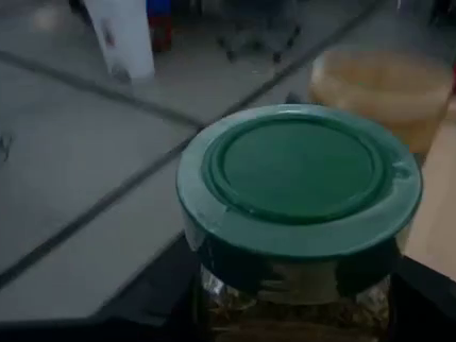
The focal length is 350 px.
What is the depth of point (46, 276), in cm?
129.1
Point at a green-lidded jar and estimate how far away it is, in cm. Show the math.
Pixel: (300, 176)
Edge pixels: (189, 243), (394, 243)
Apparent size = 394 - 189 = 205 px
Physical size: about 3.7 cm
Depth = focal length * physical size / apparent size = 350 * 3.7 / 205 = 6.3 cm
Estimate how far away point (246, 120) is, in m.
0.079
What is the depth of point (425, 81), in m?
0.147
